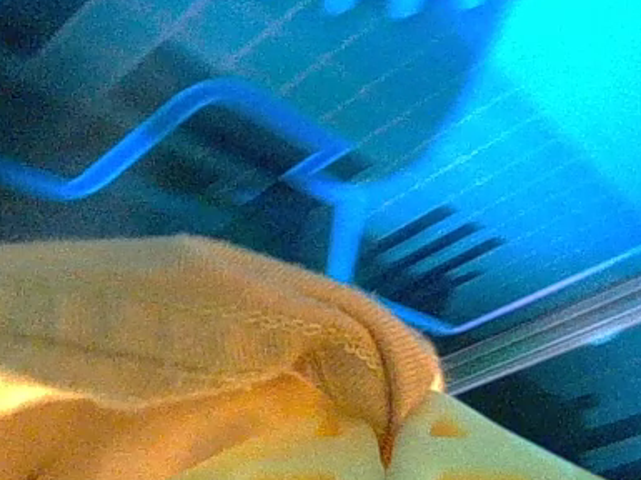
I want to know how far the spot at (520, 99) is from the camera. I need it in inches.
16.2 in
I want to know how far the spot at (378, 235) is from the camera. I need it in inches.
21.2 in
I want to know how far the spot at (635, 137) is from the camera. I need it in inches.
18.5 in
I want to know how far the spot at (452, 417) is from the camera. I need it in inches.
3.2 in
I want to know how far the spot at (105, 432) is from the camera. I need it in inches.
4.9 in
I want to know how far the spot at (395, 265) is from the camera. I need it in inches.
23.2 in
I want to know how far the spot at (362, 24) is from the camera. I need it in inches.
13.4 in
